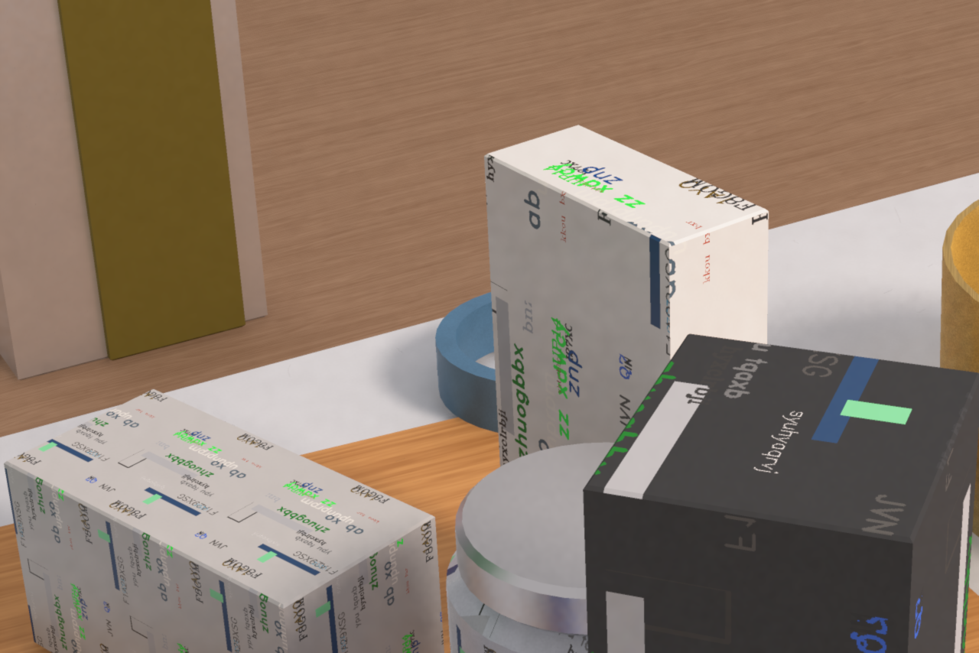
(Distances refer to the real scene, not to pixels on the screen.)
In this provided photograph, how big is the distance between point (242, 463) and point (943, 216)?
0.462 metres

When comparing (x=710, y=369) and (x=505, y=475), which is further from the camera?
(x=505, y=475)

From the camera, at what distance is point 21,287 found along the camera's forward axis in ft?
9.095

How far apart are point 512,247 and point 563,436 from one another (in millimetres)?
64

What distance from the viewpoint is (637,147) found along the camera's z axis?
3433 mm

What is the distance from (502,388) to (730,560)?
0.284 meters

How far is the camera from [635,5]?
159.39 inches

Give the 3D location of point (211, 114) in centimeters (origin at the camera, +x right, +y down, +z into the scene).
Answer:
(-35.5, -27.1, 278.9)

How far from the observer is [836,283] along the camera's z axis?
1000 millimetres

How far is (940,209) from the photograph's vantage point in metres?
1.068

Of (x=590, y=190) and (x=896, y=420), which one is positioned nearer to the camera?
(x=896, y=420)

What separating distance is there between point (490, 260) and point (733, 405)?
0.236m

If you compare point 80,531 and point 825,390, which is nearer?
point 825,390

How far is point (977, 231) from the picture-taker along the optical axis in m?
0.843

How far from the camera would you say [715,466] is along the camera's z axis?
459 mm

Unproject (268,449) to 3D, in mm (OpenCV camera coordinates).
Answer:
(-74, 41, 733)

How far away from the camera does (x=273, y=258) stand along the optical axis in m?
3.128
